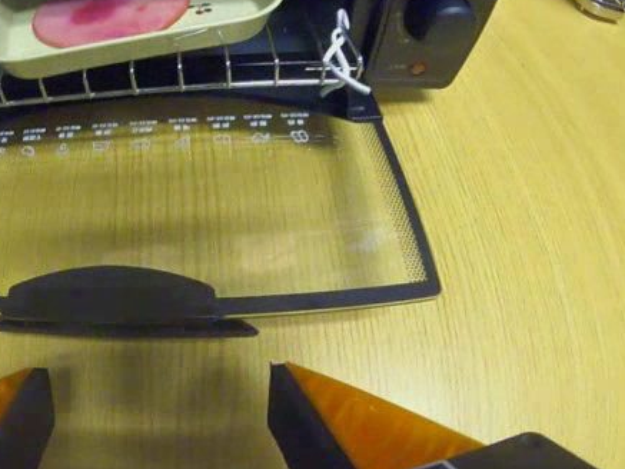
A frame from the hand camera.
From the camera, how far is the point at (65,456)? approximately 16.5 centimetres
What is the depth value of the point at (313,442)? approximately 11.1 centimetres
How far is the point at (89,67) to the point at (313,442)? approximately 21.8 centimetres
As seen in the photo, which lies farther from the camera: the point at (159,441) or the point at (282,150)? the point at (282,150)
